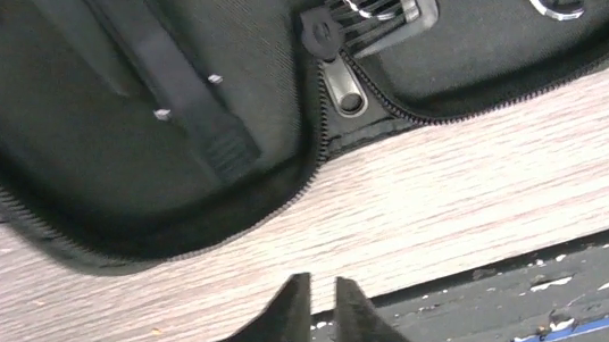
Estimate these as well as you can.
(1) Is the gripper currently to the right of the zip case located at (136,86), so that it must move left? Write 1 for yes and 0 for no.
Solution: 1
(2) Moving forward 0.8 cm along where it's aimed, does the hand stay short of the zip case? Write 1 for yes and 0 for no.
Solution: 1
